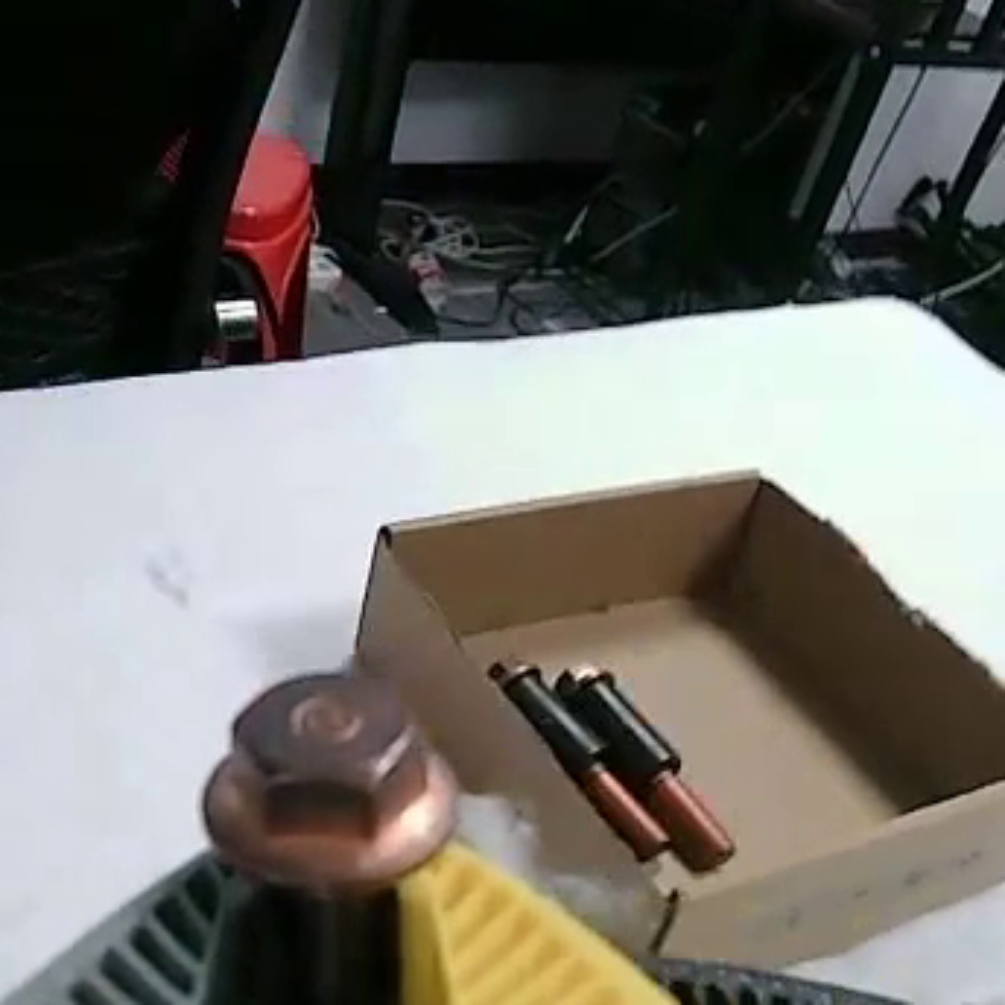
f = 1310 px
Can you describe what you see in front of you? A gripper holds a bolt with a copper-coloured head beside an open box containing two similar black and copper-coloured pieces, on a white table with cables and a red container in the background.
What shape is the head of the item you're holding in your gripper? Hexagonal, with a round flange
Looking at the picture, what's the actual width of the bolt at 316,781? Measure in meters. 0.020m
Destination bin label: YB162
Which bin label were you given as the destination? The destination bin label is YB162.
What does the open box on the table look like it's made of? It looks like it's made of cardboard.
